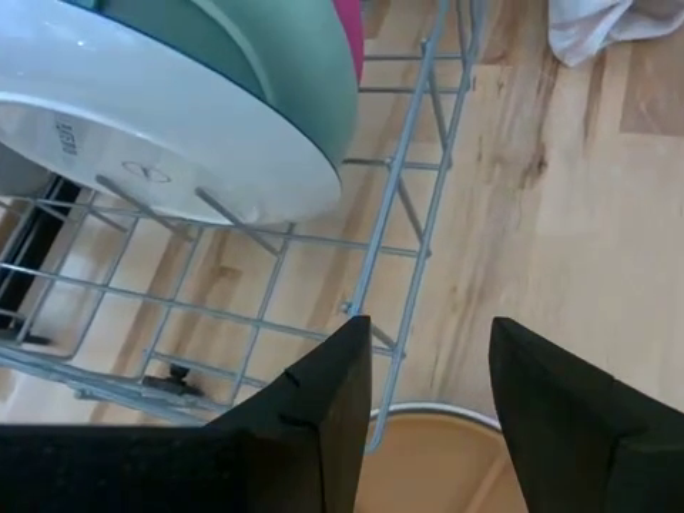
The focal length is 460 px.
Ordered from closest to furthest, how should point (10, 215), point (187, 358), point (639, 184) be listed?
point (639, 184) → point (187, 358) → point (10, 215)

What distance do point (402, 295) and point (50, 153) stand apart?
0.759 ft

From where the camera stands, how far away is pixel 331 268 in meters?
0.363

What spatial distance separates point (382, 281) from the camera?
345 millimetres

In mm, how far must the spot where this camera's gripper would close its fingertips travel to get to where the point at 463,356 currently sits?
212

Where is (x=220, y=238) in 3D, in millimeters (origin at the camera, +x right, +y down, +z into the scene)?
(-105, -15, 410)

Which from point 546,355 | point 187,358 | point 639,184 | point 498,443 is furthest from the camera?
point 187,358

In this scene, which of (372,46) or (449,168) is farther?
(372,46)

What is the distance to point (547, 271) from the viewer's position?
12.04 inches

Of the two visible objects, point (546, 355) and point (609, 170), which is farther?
point (609, 170)

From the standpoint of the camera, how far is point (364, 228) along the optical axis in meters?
0.367

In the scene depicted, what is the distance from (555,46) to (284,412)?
15.12 inches

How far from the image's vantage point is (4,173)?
0.402 meters

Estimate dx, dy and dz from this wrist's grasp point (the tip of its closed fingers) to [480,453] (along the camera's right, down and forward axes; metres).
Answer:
(0.062, 0.094, 0.150)

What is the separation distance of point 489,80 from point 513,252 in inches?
6.15

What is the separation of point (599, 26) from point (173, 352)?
0.408 metres

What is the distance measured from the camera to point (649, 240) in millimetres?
290

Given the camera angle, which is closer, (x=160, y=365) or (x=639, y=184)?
(x=639, y=184)

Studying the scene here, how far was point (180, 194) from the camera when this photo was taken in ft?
0.905

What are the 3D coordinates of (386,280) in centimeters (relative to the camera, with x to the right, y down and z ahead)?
(3.4, 1.8, 34.4)

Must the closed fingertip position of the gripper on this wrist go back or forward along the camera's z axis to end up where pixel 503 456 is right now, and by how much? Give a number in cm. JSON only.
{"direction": "forward", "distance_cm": 14.4}

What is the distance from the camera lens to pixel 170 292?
1.333 feet

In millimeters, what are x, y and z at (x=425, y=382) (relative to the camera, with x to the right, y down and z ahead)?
(56, 85, 307)

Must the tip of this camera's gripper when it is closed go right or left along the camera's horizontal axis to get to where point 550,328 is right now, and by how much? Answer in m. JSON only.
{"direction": "right", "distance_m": 0.119}

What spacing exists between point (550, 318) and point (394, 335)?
4.20 inches

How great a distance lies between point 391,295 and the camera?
33.8cm

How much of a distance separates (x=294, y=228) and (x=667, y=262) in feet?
0.895
